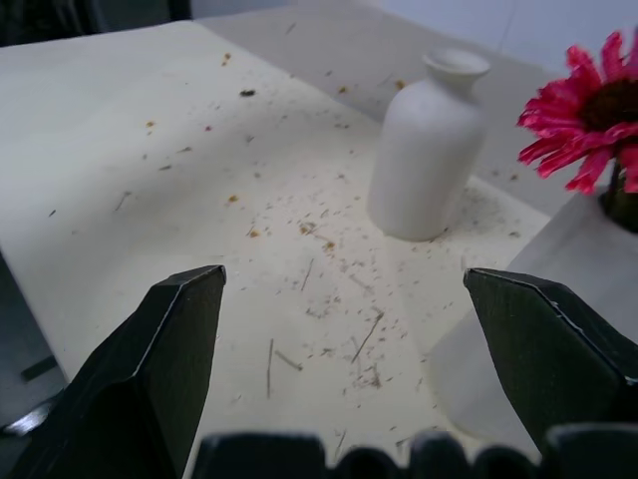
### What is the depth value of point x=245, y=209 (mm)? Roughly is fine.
approx. 335 mm

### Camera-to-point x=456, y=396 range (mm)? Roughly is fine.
approx. 205 mm

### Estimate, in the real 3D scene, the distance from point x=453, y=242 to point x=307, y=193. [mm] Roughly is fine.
approx. 133 mm

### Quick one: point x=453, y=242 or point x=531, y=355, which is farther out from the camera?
point x=453, y=242

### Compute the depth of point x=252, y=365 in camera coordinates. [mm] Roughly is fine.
approx. 234 mm

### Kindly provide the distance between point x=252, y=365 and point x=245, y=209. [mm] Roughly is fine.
approx. 145 mm

